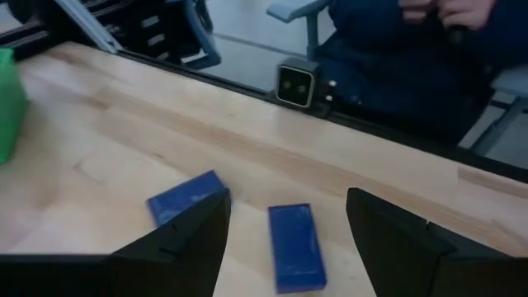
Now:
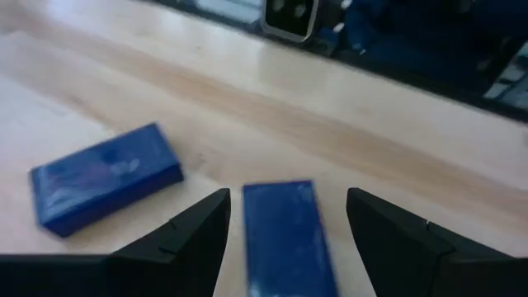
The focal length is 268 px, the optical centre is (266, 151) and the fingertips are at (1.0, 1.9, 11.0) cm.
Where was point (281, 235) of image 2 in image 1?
[291, 236]
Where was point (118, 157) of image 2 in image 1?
[194, 192]
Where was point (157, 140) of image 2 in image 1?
[215, 180]
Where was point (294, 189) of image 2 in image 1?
[298, 208]
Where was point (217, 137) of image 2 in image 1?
[250, 177]
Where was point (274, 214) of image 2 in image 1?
[286, 224]
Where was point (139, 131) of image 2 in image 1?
[203, 175]
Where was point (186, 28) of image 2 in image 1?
[222, 99]
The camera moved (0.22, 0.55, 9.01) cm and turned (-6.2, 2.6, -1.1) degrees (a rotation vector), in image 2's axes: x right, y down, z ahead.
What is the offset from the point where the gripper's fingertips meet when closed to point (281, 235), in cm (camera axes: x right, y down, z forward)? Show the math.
In image 1: (291, 236)
Lens distortion: small
Without the rotation = (291, 236) rotated by (6.2, -2.6, 1.1) degrees = (277, 205)
Parallax in y = 205 - 235 = -30 px
Pixels from centre = 205 - 151 = 54 px
Depth = (focal length * move down - pixels from centre * move ahead) / parallax = (268 * 0.55 - 54 * 9.01) / (-30) = (147.4 - 486.54) / (-30) = -339.14 / (-30) = 11.3 cm
Right of the camera = (x - centre x) * depth / focal length = (281 - 266) * 11.3 / 268 = 0.6 cm
Down from the camera = (y - centre y) * depth / focal length = (235 - 151) * 11.3 / 268 = 3.5 cm
From the fingertips = (right, down, depth) - fingertips = (0.6, 3.5, 11.3) - (1.0, 1.9, 11.0) = (-0.4, 1.6, 0.3) cm
If I closed now, would that point be between the fingertips? maybe
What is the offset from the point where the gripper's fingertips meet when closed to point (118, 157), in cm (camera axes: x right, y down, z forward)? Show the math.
In image 1: (194, 192)
Lens distortion: small
Without the rotation = (194, 192) rotated by (6.2, -2.6, 1.1) degrees = (181, 162)
Parallax in x = 181 - 118 = 63 px
Pixels from centre = 181 - 266 = -85 px
Depth = (focal length * move right - pixels from centre * move ahead) / parallax = (268 * 0.22 - (-85) * 9.01) / 63 = (58.96 - (-765.85)) / 63 = 824.81 / 63 = 13.1 cm
Right of the camera = (x - centre x) * depth / focal length = (118 - 266) * 13.1 / 268 = -7.2 cm
Down from the camera = (y - centre y) * depth / focal length = (157 - 151) * 13.1 / 268 = 0.3 cm
From the fingertips = (right, down, depth) - fingertips = (-7.2, 0.3, 13.1) - (1.0, 1.9, 11.0) = (-8.2, -1.6, 2.1) cm
If I closed now, would that point be between the fingertips? no
